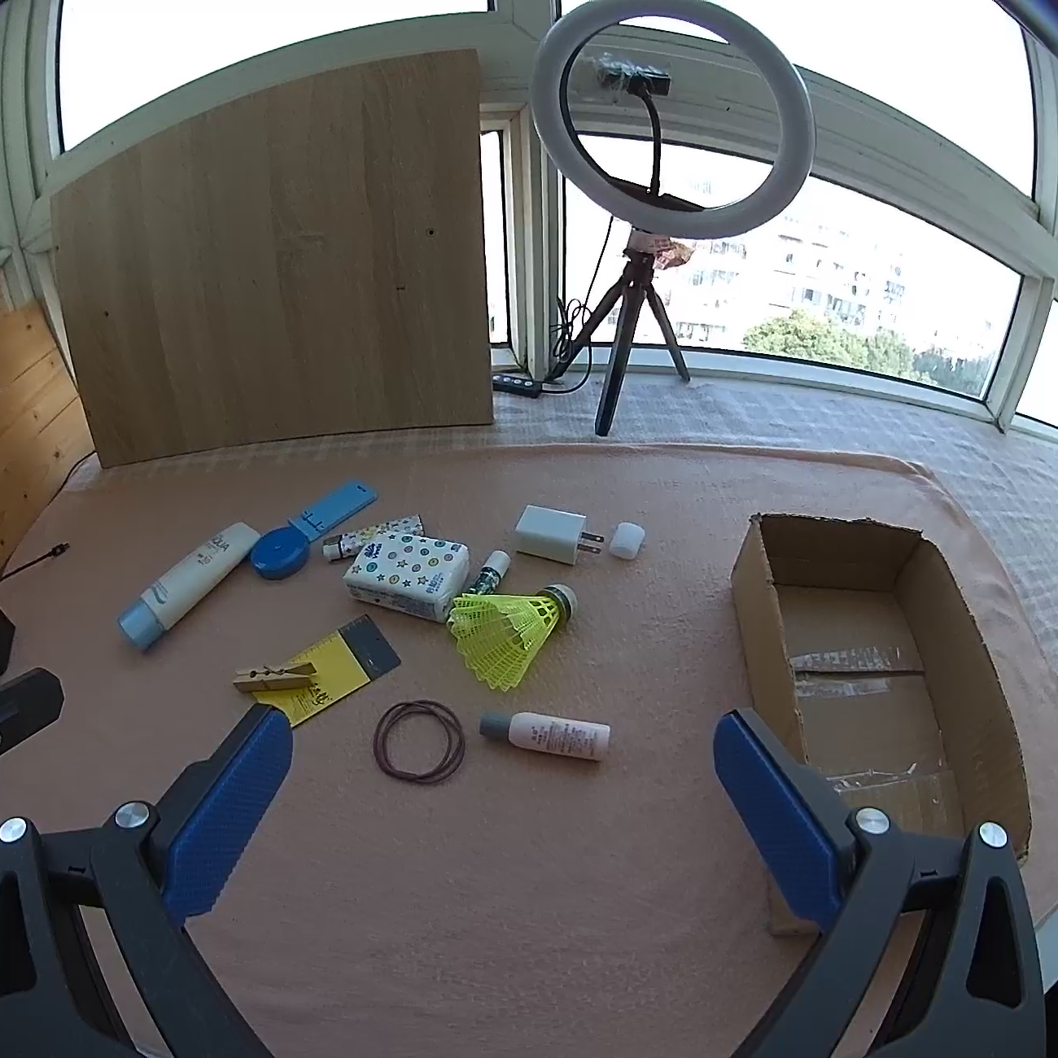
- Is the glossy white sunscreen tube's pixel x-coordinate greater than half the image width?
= no
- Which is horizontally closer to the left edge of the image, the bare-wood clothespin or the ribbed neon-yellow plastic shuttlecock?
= the bare-wood clothespin
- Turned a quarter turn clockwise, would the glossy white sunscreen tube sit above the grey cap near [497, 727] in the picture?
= yes
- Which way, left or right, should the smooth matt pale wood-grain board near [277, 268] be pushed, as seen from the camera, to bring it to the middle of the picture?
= right
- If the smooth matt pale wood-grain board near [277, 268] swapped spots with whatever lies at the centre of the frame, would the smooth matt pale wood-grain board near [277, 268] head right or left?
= right
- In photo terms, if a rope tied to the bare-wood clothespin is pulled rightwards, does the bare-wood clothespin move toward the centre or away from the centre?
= toward the centre
